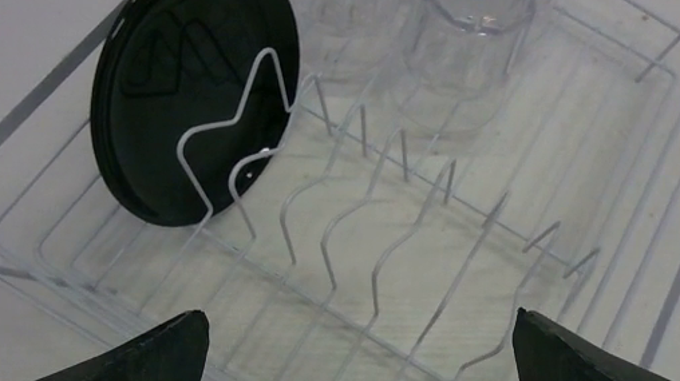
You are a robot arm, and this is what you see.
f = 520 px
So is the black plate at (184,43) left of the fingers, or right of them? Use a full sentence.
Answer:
The side of the gripper that the black plate at (184,43) is on is the left.
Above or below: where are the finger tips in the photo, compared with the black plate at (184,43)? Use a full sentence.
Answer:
The finger tips appear below the black plate at (184,43) in the photo.
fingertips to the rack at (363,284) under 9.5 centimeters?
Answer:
No.
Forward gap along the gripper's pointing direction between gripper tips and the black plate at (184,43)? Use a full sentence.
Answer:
Depth-wise, along the approach, the black plate at (184,43) lies in front of the fingers by 17.5 centimeters.
